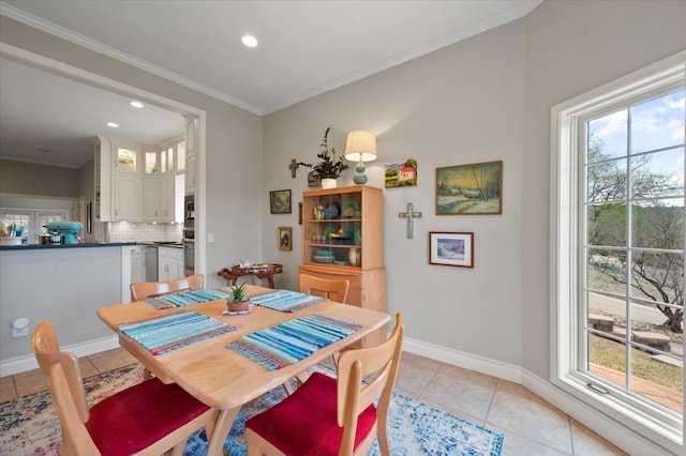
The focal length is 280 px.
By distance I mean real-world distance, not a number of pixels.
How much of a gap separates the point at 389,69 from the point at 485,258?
2.03m

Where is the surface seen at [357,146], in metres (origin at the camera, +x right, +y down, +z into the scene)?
(0.14, -0.78, 2.68)

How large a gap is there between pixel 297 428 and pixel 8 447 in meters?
1.80

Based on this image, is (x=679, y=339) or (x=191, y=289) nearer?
(x=679, y=339)

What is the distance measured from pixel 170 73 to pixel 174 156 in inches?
85.7

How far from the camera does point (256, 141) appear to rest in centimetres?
391

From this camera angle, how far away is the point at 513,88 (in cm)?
217

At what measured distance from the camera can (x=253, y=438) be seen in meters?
1.03

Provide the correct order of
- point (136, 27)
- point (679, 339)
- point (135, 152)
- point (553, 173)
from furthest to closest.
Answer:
point (135, 152) > point (136, 27) > point (553, 173) > point (679, 339)

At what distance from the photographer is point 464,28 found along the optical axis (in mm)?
2336

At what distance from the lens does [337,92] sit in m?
3.21

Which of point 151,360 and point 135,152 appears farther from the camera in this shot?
point 135,152

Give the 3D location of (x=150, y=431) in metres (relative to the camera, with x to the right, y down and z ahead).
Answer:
(-0.70, 0.74, 1.02)

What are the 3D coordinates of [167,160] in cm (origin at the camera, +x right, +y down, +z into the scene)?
(-318, -123, 511)

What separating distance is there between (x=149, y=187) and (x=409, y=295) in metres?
5.17

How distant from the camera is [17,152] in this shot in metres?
5.67

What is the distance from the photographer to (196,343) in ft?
3.57

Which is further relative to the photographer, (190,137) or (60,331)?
(190,137)

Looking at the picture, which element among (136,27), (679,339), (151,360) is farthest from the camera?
(136,27)

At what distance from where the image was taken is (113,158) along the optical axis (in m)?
4.93

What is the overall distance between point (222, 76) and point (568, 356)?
157 inches

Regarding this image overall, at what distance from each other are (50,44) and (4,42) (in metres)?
0.27

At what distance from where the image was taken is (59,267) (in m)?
2.56
